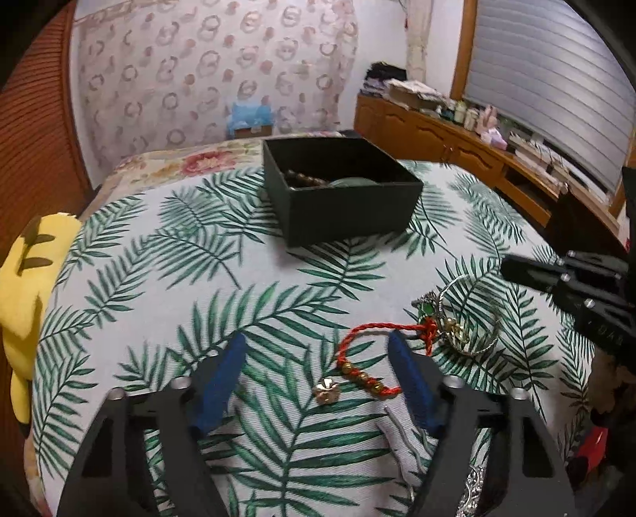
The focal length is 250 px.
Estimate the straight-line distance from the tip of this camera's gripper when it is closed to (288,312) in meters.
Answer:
0.041

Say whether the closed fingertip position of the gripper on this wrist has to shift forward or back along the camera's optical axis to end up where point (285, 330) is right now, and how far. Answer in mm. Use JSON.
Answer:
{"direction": "forward", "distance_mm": 26}

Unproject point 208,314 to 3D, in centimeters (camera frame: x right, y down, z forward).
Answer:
(-7.6, 3.1, 15.7)

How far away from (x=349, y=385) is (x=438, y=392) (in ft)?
0.237

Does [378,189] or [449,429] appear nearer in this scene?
[449,429]

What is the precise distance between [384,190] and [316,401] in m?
0.164

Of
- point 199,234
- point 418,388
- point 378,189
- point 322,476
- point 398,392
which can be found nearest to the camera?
point 418,388

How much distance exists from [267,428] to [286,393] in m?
0.024

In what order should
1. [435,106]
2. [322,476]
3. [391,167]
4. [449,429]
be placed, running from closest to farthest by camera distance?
[449,429] < [322,476] < [391,167] < [435,106]

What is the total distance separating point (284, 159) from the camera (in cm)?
26.3

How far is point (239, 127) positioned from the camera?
1.598 metres

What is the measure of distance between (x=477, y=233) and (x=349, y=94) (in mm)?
2215

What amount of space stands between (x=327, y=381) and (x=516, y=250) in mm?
303

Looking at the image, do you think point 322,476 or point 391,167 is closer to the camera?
point 322,476

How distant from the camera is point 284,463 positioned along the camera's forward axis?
0.326 feet

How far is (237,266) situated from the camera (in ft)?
0.621

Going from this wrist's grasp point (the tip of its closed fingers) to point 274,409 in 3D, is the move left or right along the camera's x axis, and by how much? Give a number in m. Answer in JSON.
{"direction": "left", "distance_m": 0.024}

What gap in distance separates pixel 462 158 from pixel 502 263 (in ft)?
4.675

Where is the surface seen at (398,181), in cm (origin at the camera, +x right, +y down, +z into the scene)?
(8.4, -9.3, 23.1)

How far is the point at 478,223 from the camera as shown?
0.907ft

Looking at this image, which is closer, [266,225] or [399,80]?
[266,225]

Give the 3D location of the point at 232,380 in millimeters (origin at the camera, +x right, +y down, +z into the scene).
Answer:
(-35, 45, 90)

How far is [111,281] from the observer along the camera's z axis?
16.3 cm

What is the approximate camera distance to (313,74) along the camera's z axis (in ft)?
5.091

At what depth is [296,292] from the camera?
0.177 metres

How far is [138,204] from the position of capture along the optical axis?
0.243 metres

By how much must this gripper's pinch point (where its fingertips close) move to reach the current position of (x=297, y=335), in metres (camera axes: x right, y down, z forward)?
(-0.013, 0.007, 0.024)
